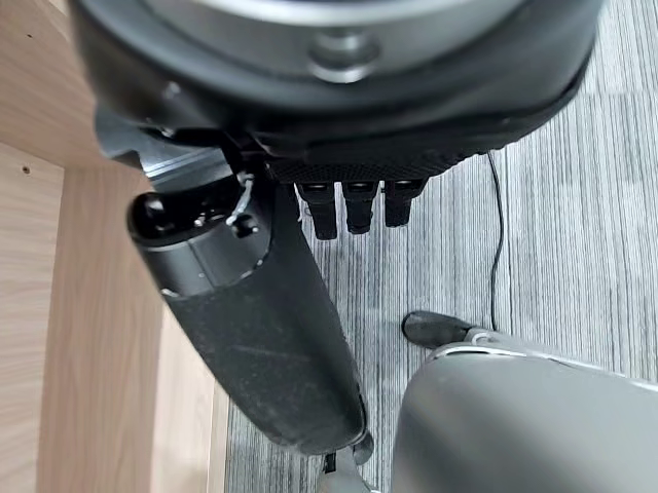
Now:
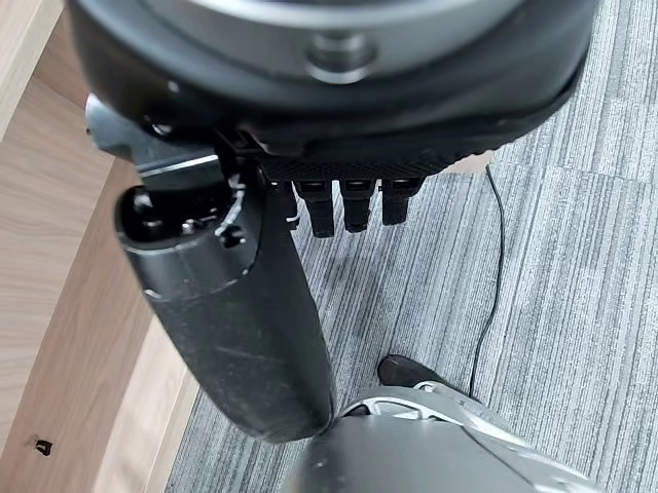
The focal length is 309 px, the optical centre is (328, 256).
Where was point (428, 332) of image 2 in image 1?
[439, 284]
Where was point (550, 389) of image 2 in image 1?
[561, 303]
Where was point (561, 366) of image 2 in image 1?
[565, 279]
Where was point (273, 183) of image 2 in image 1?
on the gripper
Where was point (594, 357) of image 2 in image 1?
[591, 263]
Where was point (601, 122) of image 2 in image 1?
hidden
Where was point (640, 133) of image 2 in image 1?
hidden
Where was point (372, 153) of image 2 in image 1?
on the gripper
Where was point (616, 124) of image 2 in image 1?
hidden
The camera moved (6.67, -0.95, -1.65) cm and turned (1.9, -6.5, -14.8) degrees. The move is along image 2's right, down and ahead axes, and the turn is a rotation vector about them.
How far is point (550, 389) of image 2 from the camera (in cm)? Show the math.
In image 1: (561, 303)
Lens distortion: small
With the camera's turn undone = (561, 303) rotated by (-1.9, 6.5, 14.8) degrees = (599, 388)
Parallax in x = 599 - 550 = 49 px
Pixels from centre = 599 - 328 = 271 px
Depth = (focal length * move right - pixels from centre * move ahead) / parallax = (309 * 6.67 - 271 * (-1.65)) / 49 = (2061.03 - (-447.15)) / 49 = 2508.18 / 49 = 51.2 cm
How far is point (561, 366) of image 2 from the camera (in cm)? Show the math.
In image 1: (565, 279)
Lens distortion: small
With the camera's turn undone = (565, 279) rotated by (-1.9, 6.5, 14.8) degrees = (611, 363)
Parallax in x = 611 - 561 = 50 px
Pixels from centre = 611 - 328 = 283 px
Depth = (focal length * move right - pixels from centre * move ahead) / parallax = (309 * 6.67 - 283 * (-1.65)) / 50 = (2061.03 - (-466.95)) / 50 = 2527.98 / 50 = 50.6 cm
